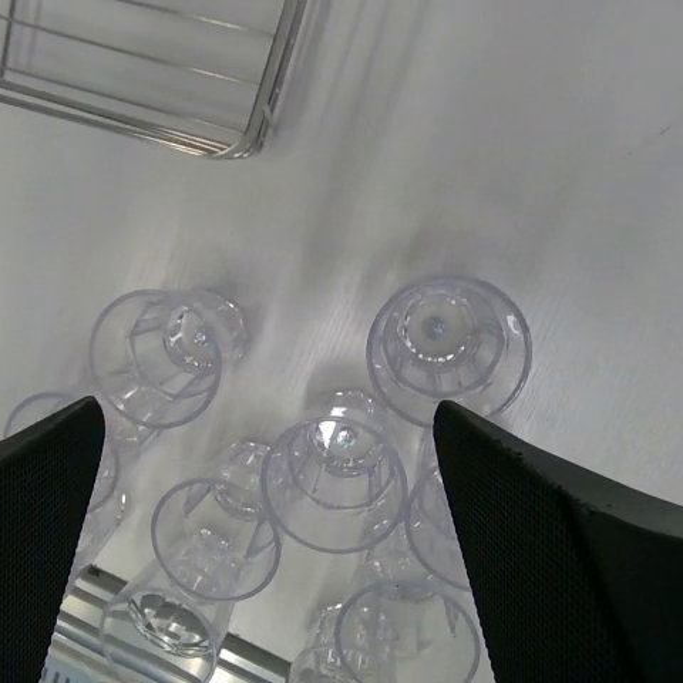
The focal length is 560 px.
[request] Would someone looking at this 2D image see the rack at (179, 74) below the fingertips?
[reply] No.
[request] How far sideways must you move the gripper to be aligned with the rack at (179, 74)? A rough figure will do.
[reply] Roughly 6 centimeters to the left.
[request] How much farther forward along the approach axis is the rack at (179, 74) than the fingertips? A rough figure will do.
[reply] Close to 30 centimeters.
